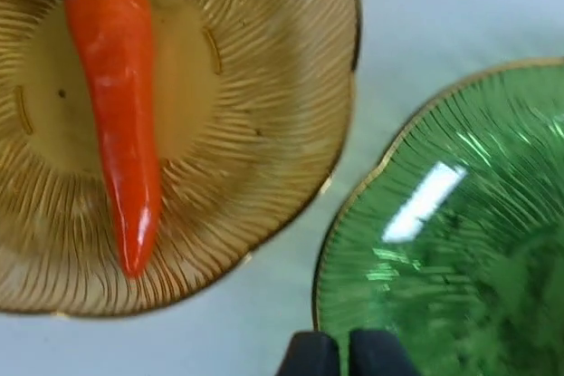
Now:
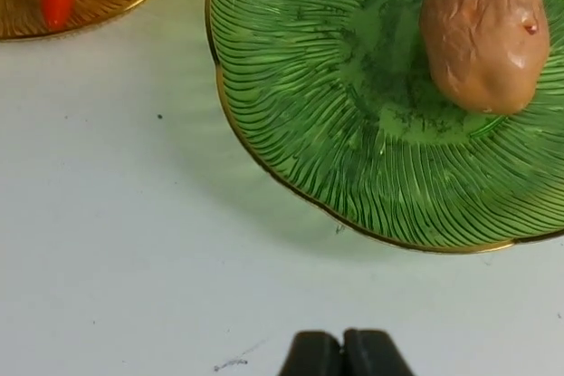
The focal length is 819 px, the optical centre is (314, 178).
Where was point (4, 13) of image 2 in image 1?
[79, 244]
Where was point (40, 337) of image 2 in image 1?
out of view
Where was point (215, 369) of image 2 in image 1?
out of view
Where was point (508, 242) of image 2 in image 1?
out of view
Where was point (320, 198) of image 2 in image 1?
out of view
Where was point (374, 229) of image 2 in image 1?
out of view
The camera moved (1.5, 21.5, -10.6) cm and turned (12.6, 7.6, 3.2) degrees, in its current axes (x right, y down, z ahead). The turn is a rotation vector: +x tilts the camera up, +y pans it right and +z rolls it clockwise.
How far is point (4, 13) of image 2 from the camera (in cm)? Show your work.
In image 1: (79, 244)
Lens distortion: small
With the camera's turn undone = (79, 244) rotated by (-12.6, -7.6, -3.2) degrees = (-49, 458)
Parallax in y = 458 - 13 = 445 px
Pixels from centre = 458 - 178 = 280 px
Depth = (focal length * move down - pixels from centre * move ahead) / parallax = (819 * 21.5 - 280 * (-10.6)) / 445 = (17608.5 - (-2968)) / 445 = 20576.5 / 445 = 46.2 cm
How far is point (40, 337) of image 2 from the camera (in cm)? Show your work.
In image 1: out of view, so can't triangulate
Depth ~ 41.2 cm
